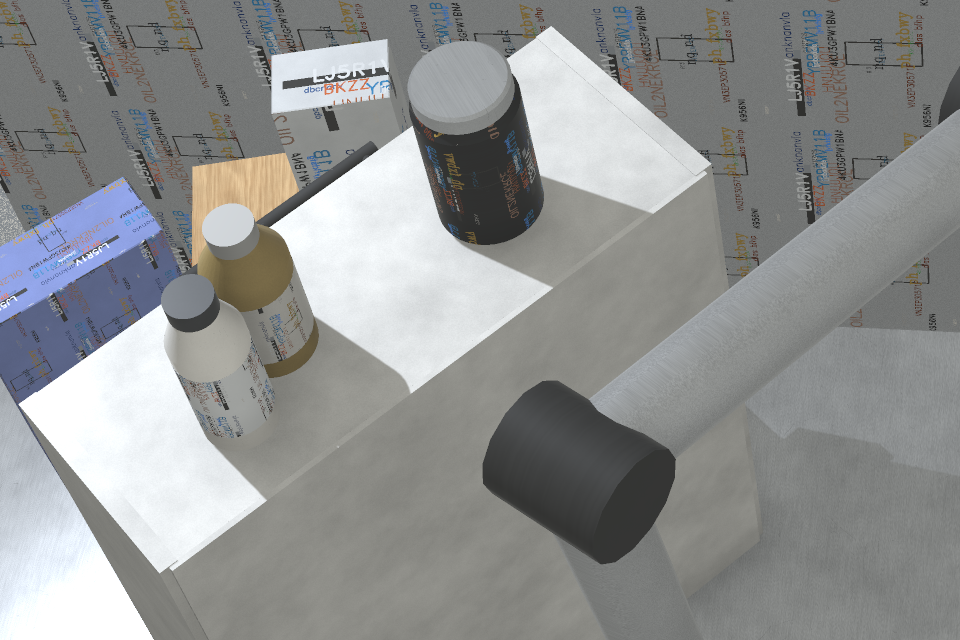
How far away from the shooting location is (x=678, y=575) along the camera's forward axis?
1.858m

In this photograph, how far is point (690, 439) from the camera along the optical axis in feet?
3.933

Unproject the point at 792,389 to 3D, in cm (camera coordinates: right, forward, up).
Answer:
(24.3, 198.0, -5.4)

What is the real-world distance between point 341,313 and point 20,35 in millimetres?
934

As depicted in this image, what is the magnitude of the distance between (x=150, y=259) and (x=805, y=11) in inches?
24.20

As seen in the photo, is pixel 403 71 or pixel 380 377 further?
pixel 403 71

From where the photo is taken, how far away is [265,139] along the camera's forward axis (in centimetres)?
242.8

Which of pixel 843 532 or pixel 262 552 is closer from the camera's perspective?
pixel 262 552

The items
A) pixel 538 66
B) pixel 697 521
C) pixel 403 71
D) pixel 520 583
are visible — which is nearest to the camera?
pixel 538 66

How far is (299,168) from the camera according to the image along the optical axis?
6.709 ft

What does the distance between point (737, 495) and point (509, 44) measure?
22.65 inches

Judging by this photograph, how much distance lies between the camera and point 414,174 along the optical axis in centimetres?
157.7

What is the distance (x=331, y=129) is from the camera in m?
2.006

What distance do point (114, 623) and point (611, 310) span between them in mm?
583

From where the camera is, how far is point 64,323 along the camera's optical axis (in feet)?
6.222

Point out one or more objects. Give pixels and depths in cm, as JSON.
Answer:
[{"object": "jar", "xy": [475, 142], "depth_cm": 145.0}]

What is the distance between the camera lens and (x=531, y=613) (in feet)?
5.740

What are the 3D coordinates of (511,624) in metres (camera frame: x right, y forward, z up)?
(0.022, 1.741, -0.208)
